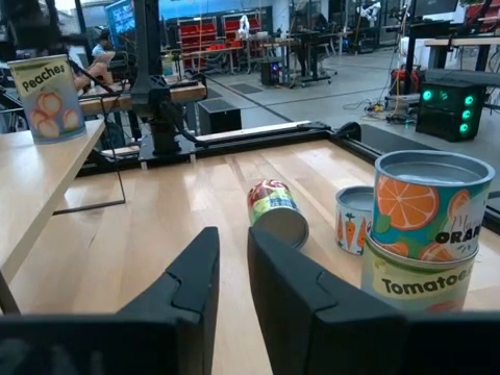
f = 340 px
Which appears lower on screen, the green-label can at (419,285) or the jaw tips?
the green-label can at (419,285)
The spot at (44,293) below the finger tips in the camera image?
yes
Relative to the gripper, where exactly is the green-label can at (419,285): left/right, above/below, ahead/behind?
right: 0.125 metres, down: 0.078 metres, forward: 0.084 metres
